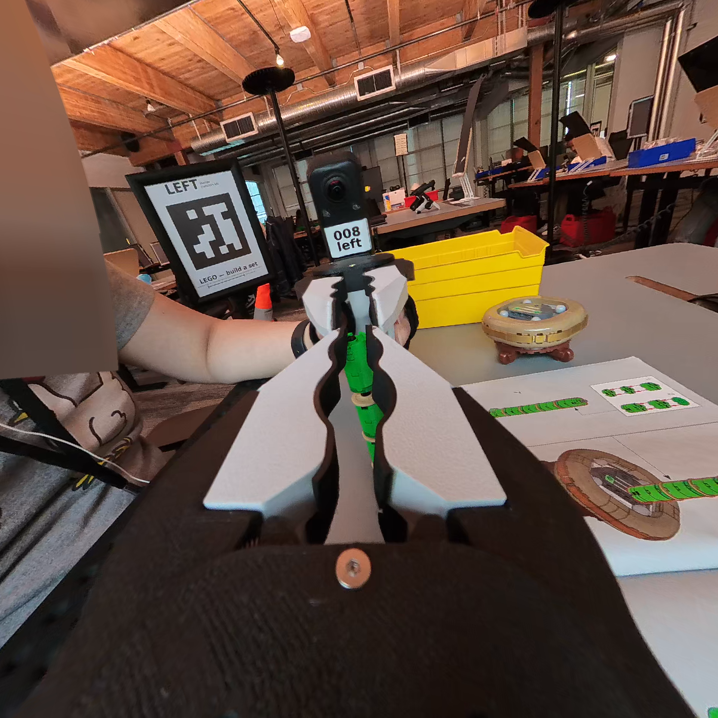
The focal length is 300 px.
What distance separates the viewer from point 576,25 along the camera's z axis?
4602mm

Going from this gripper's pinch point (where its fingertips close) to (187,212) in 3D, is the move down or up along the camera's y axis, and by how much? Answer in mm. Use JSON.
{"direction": "up", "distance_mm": 340}

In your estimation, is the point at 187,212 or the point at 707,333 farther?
the point at 187,212

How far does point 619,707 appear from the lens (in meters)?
0.037

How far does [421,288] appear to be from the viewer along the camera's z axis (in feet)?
1.490

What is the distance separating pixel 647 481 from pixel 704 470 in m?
0.034

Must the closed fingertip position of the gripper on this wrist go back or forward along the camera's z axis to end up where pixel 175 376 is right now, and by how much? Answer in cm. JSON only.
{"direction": "forward", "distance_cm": 25.0}

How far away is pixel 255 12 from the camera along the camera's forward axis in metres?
3.731

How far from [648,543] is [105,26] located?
4.199m

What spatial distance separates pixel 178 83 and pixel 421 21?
13.171ft

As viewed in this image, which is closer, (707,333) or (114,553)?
(114,553)

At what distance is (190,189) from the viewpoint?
2.347ft

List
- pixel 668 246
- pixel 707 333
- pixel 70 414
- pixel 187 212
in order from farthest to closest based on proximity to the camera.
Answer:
pixel 187 212 → pixel 668 246 → pixel 707 333 → pixel 70 414

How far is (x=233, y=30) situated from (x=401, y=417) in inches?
240.31

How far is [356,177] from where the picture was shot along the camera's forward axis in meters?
0.242

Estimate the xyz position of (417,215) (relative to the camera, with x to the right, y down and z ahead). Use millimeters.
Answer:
(356, -874, 1832)

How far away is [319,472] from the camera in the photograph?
2.78 inches

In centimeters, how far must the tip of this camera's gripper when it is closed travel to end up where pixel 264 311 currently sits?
126.6

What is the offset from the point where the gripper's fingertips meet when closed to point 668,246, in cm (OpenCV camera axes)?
(59.5, -20.3, 42.6)

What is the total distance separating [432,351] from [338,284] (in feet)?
0.778

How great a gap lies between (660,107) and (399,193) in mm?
4897

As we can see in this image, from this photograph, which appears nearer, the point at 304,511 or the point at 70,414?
the point at 304,511

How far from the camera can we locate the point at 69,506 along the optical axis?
258 millimetres

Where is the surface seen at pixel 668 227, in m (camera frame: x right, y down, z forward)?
(2.370, -1.009, 2.307)

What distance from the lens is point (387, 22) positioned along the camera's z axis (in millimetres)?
4602

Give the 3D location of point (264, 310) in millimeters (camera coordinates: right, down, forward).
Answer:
(-415, -215, 1329)

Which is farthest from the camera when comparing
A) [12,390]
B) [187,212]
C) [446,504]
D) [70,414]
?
[187,212]
